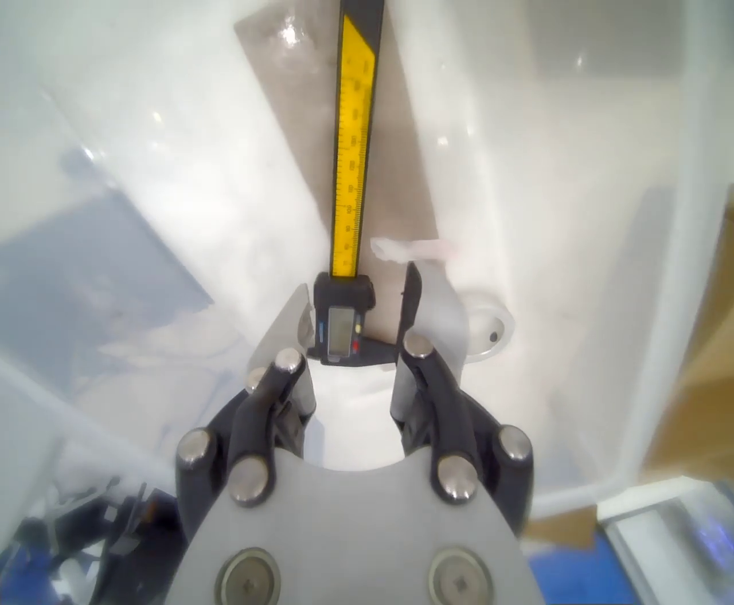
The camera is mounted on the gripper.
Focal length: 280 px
Q1. How far does the camera sit from the surface at x=524, y=360, in cm?
A1. 21.3 cm

Q2. How far does the camera sit from the surface at x=325, y=556, in cm?
A2. 4.7 cm

Q3. How far does the camera sit from the surface at x=508, y=299, in cm?
A3. 17.9 cm

Q4. How far does the camera sit from the surface at x=261, y=310, in cm?
A4. 18.3 cm

Q5. How far does the camera sit from the surface at x=519, y=159, in cm?
A5. 13.1 cm

Q6. How far does the camera sit from the surface at x=548, y=217, in cm?
A6. 14.9 cm

